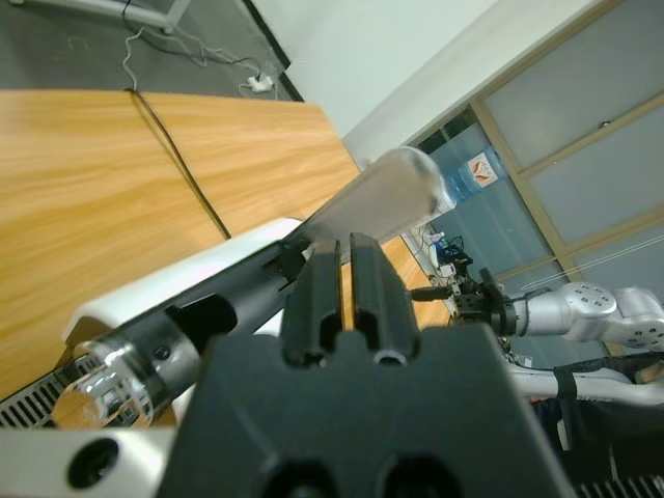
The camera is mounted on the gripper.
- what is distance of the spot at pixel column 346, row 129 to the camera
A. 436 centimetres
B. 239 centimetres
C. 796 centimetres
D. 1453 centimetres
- B
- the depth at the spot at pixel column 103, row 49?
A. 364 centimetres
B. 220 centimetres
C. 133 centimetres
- C
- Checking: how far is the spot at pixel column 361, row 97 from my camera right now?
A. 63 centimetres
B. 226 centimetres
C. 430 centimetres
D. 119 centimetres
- B
